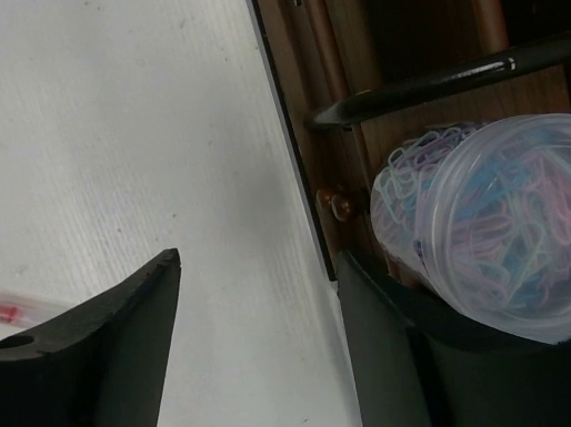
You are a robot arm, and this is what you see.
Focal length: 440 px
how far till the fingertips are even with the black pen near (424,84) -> 0.036 m
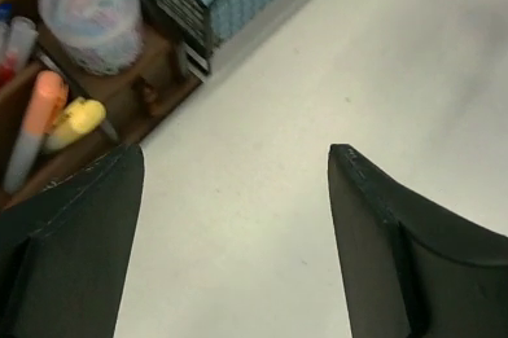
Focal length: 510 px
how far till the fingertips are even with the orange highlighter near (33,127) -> 0.111 m
